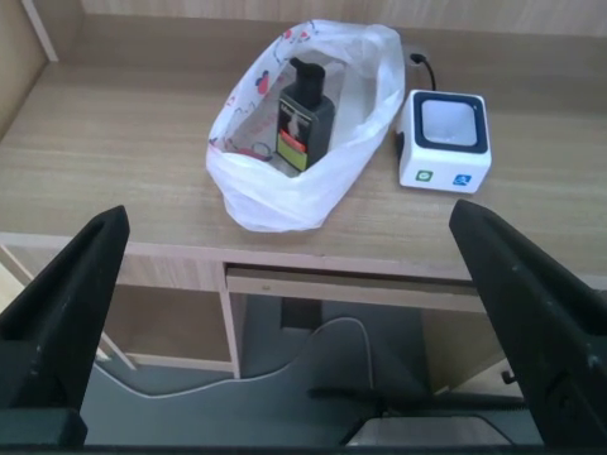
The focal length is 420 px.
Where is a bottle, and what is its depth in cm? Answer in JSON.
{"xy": [306, 111], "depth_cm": 45.2}
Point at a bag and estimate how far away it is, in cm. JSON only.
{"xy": [276, 202], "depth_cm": 42.6}
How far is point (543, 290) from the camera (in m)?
0.092
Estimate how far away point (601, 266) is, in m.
0.457
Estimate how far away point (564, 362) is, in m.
0.081
